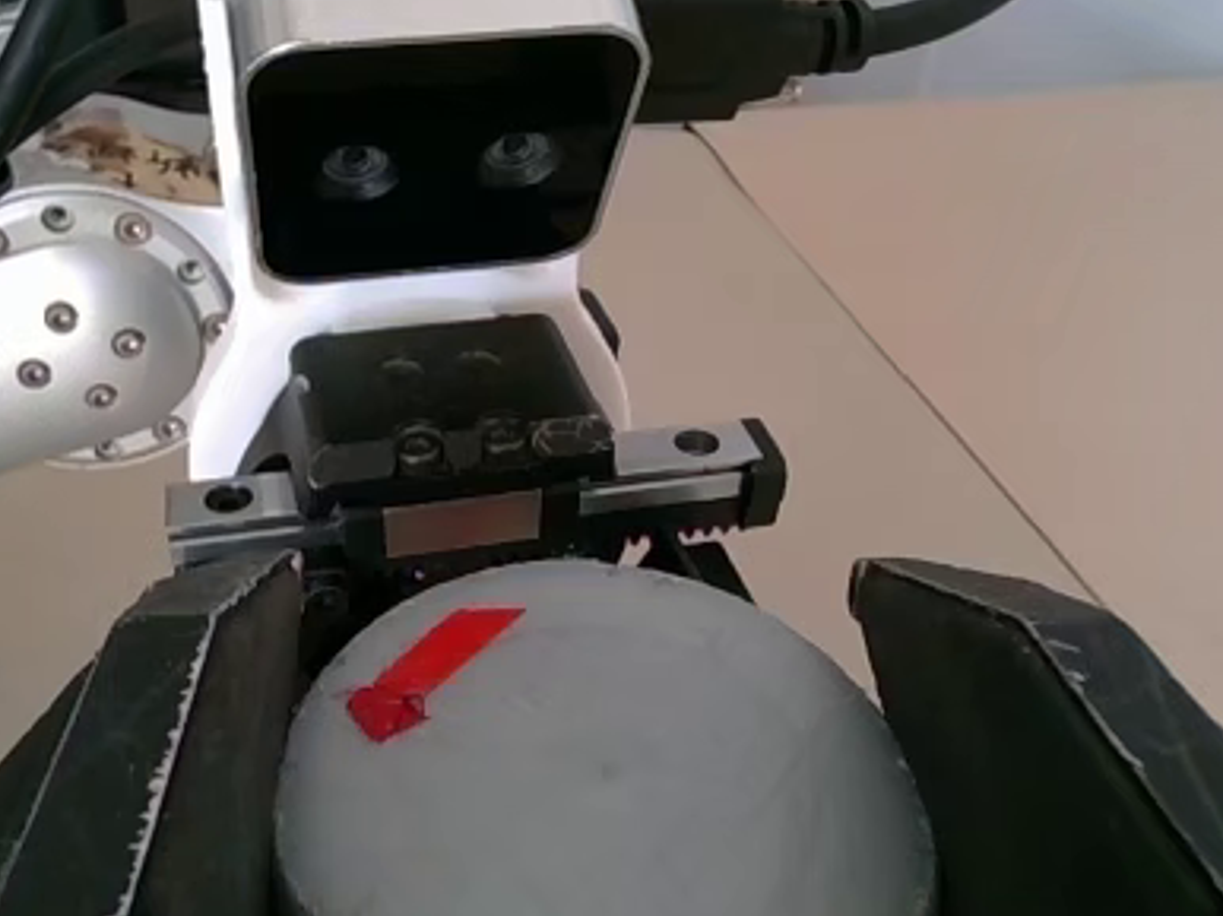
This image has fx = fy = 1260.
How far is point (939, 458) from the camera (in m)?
0.463
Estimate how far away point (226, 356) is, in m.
0.170
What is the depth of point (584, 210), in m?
0.152
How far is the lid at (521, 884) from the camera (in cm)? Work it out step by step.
True span ≈ 4.4 cm
Opposite edges: (281, 899), (932, 859)
Span in the image = sqrt((932 - 281)^2 + (899 - 859)^2) = 652 px
Depth = focal length * true span / span in the image = 1260 * 4.4 / 652 = 8.5 cm
